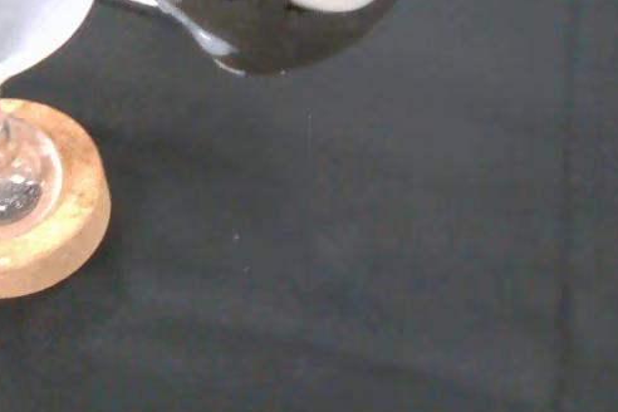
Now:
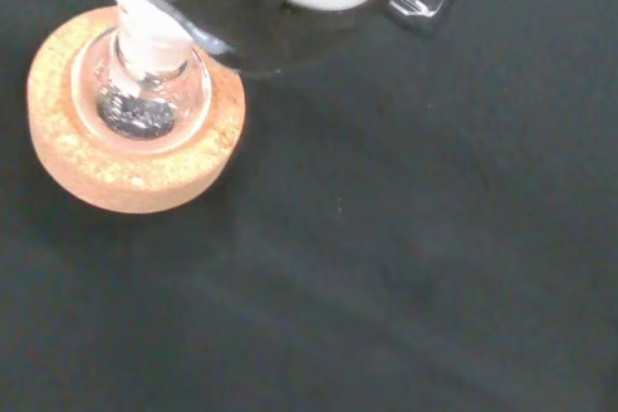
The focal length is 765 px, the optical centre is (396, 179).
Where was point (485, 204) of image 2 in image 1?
[386, 193]
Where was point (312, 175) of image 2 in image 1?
[198, 213]
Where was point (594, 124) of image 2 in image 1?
[485, 89]
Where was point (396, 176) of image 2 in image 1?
[287, 191]
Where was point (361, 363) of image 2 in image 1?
[284, 380]
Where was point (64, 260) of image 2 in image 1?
out of view
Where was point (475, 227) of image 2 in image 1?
[380, 219]
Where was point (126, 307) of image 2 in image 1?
[28, 386]
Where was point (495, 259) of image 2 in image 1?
[407, 243]
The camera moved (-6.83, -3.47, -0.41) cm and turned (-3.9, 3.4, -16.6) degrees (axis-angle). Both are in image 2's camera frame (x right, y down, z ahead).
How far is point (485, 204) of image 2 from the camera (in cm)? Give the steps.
In image 1: (386, 193)
Lens distortion: small
Without the rotation = (386, 193) rotated by (3.9, -3.4, 16.6) degrees = (345, 132)
Parallax in x = 345 − 485 = -140 px
Pixels from centre = 345 − 396 = -51 px
Depth = (focal length × move right − pixels from centre × move ahead) / parallax = (765 × (-6.83) − (-51) × (-0.41)) / (-140) = (-5224.95 − 20.91) / (-140) = -5245.86 / (-140) = 37.5 cm
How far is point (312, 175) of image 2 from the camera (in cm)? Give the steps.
In image 1: (198, 213)
Lens distortion: small
Without the rotation = (198, 213) rotated by (3.9, -3.4, 16.6) degrees = (155, 96)
Parallax in x = 155 − 312 = -157 px
Pixels from centre = 155 − 396 = -241 px
Depth = (focal length × move right − pixels from centre × move ahead) / parallax = (765 × (-6.83) − (-241) × (-0.41)) / (-157) = (-5224.95 − 98.81) / (-157) = -5323.76 / (-157) = 33.9 cm
